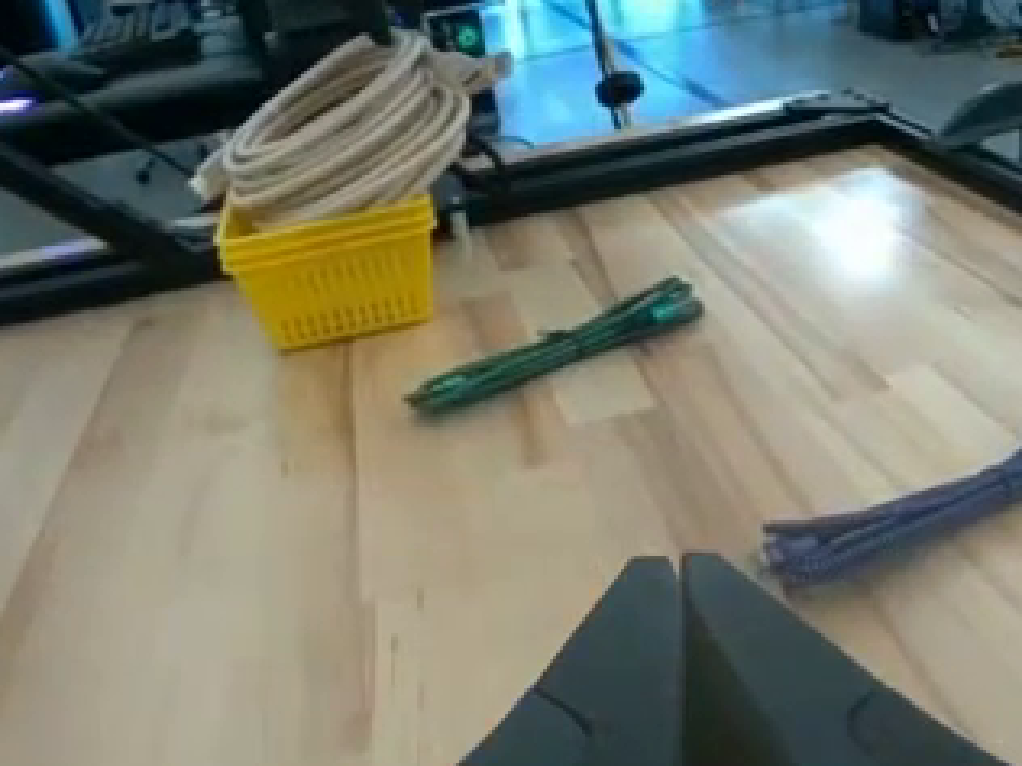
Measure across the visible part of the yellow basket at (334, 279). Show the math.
True span ≈ 10.5 cm
Edge pixels: (233, 281), (433, 268)
Span in pixels = √((433 − 233)² + (281 − 268)²) = 200 px
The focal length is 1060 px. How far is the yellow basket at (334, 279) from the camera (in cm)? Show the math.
Distance from the camera = focal length × true span / span in pixels = 1060 × 10.5 / 200 = 55.6 cm
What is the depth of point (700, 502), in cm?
40.0
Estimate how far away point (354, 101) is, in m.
0.553
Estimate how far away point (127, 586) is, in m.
0.406
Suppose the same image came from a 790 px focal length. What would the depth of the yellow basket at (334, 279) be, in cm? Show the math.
Distance from the camera = focal length × true span / span in pixels = 790 × 10.5 / 200 = 41.5 cm
